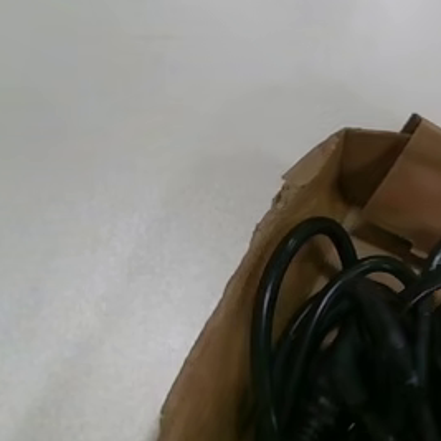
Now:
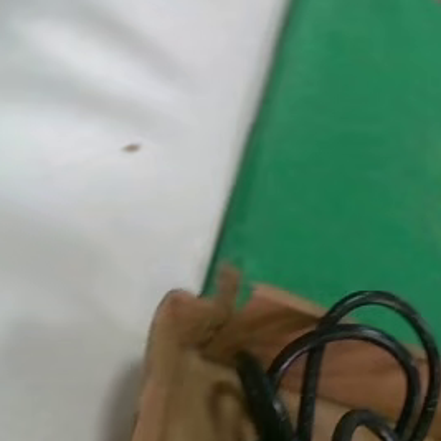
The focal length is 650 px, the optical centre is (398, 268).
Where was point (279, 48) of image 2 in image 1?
out of view
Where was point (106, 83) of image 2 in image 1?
out of view
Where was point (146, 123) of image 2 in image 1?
out of view
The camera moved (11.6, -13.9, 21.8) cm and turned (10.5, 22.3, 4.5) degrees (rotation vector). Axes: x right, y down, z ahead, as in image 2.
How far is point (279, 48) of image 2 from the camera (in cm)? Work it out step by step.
Same point in image 1: out of view, so can't triangulate
Estimated depth ≈ 46.8 cm
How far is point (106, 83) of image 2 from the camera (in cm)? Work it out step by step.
Same point in image 1: out of view, so can't triangulate
Estimated depth ≈ 34.9 cm
